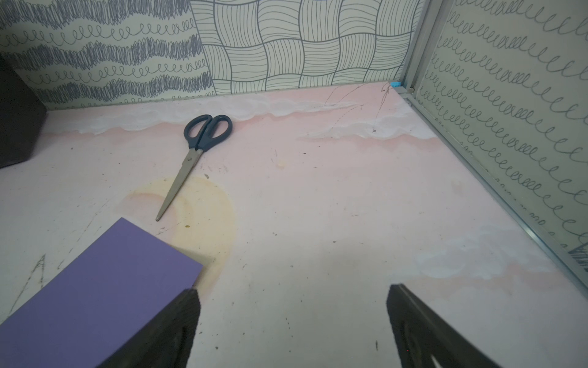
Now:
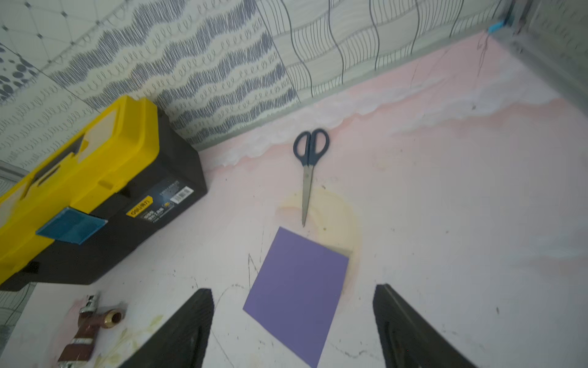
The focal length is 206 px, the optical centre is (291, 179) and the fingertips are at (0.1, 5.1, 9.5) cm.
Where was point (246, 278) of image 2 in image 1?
[15, 294]
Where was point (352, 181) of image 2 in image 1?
[244, 174]
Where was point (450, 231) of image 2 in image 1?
[336, 241]
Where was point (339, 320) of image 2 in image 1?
out of view
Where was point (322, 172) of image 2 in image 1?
[212, 160]
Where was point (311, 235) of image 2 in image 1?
[164, 233]
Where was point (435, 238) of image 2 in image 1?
[320, 248]
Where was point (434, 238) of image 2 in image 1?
[319, 247]
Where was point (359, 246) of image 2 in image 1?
[227, 253]
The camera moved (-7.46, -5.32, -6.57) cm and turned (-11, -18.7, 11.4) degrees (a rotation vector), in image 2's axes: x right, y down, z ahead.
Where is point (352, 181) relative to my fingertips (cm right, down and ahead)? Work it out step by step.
Match in image 1: (244, 174)
Lens distortion: small
Corrected for the turn = (244, 174) rotated by (11, 18.7, -11.4) degrees = (308, 137)
Parallax in x = 308 - 352 = -44 px
Pixels from centre = 308 - 291 = 17 px
Depth = (focal length * move right - pixels from centre * move ahead) / parallax = (206 * (-7.46) - 17 * (-6.57)) / (-44) = (-1536.76 - (-111.69)) / (-44) = -1425.07 / (-44) = 32.4 cm
Right of the camera ≈ 9.8 cm
Down from the camera ≈ 0.2 cm
Offset = (right, down, depth) - fingertips = (9.8, 0.2, 32.4) - (0.1, 5.1, 9.5) = (9.7, -4.9, 22.9) cm
Between the fingers? no
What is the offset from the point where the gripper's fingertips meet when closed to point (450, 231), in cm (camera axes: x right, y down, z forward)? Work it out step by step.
Match in image 1: (336, 241)
Lens distortion: small
Corrected for the turn = (336, 241) rotated by (11, 18.7, -11.4) degrees = (421, 187)
Parallax in y = 187 - 231 = -44 px
Pixels from centre = 187 - 179 = 8 px
Depth = (focal length * move down - pixels from centre * move ahead) / parallax = (206 * (-5.32) - 8 * (-6.57)) / (-44) = (-1095.92 - (-52.56)) / (-44) = -1043.36 / (-44) = 23.7 cm
Right of the camera ≈ 18.4 cm
Down from the camera ≈ 5.7 cm
Offset = (right, down, depth) - fingertips = (18.4, 5.7, 23.7) - (0.1, 5.1, 9.5) = (18.3, 0.6, 14.2) cm
Between the fingers? no
